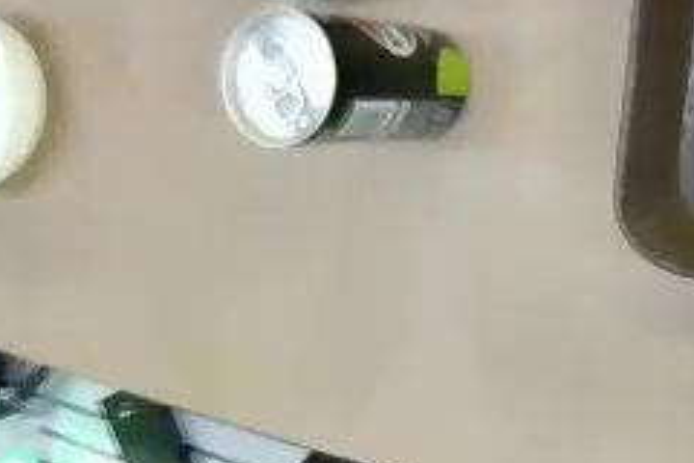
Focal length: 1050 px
I'm curious how wide the can at <310, 76> is. I need it in cm. Format: JSON
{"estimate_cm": 4.6}
what depth is the can at <310, 76> at
I need it in cm. Format: JSON
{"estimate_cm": 37.2}
